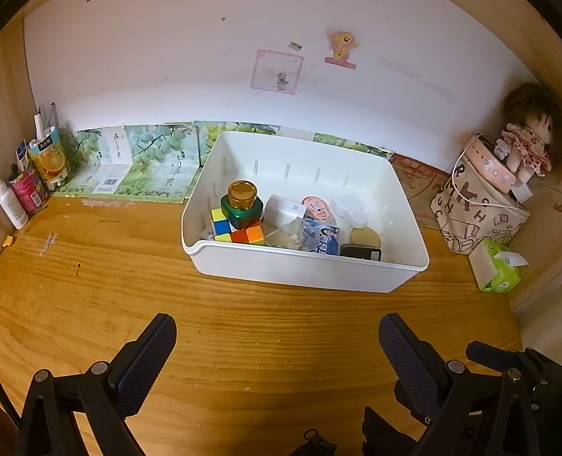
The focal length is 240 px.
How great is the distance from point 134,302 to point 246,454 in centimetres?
23.4

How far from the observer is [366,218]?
0.419 metres

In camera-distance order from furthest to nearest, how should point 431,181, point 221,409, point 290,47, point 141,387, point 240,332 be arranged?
point 431,181
point 290,47
point 240,332
point 221,409
point 141,387

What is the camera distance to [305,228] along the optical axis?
0.346 metres

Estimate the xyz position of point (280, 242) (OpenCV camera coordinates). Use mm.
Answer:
(-1, 20, 333)

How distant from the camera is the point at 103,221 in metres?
0.341

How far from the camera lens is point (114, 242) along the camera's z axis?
31.9 centimetres

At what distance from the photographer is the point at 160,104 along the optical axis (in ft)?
1.167

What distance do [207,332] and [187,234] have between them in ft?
0.395

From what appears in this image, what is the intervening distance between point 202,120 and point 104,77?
0.225 metres

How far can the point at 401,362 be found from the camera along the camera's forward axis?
0.079 m

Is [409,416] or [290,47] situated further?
[290,47]

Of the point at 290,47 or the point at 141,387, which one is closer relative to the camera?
the point at 141,387

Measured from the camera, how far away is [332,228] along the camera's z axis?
1.167 ft

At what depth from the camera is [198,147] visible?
42.9 centimetres

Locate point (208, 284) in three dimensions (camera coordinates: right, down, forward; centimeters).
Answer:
(-9.5, 7.4, 30.4)

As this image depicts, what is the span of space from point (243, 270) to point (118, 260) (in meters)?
0.195

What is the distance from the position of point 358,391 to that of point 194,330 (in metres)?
0.216

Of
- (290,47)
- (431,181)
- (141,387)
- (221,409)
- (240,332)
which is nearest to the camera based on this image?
(141,387)

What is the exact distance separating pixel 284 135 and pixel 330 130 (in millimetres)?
83

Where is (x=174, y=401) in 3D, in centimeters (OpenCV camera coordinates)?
(-11.8, 19.0, 19.9)

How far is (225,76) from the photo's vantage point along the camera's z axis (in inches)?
13.00

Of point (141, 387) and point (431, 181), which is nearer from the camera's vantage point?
point (141, 387)
